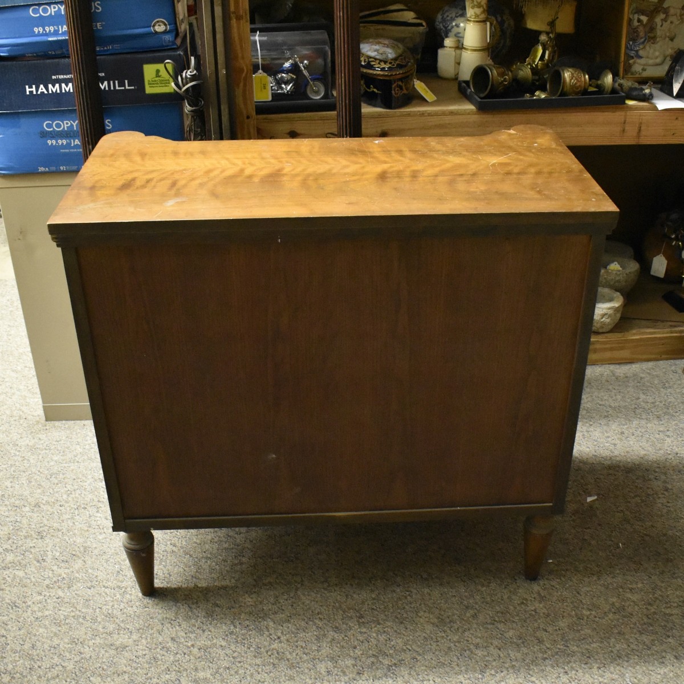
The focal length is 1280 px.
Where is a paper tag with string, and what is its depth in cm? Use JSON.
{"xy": [261, 79], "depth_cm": 263.7}
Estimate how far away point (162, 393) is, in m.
2.153
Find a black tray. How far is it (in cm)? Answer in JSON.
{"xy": [537, 101], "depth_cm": 266.0}
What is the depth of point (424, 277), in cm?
207.7
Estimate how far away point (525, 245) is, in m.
2.058
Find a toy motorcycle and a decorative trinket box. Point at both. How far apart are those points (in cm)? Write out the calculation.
Toy motorcycle: pixel (297, 80), depth ≈ 267.0 cm
Decorative trinket box: pixel (386, 73), depth ≈ 264.2 cm
Difference in the image plane ≈ 18.6 cm
Depth difference = 267.0 − 264.2 = 2.8 cm
Straight-line distance = √(difference in the image plane² + depth difference²) = √(18.6² + 2.8²) = 18.8 cm
